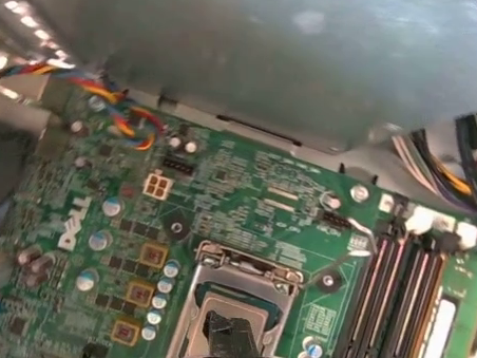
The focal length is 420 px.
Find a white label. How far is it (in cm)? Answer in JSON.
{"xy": [73, 224], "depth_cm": 19.7}
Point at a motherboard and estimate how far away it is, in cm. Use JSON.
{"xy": [127, 242], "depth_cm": 19.6}
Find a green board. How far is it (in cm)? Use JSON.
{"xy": [240, 175], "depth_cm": 19.9}
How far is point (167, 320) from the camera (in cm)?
19.2
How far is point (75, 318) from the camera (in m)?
0.194
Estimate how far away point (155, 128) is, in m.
0.200
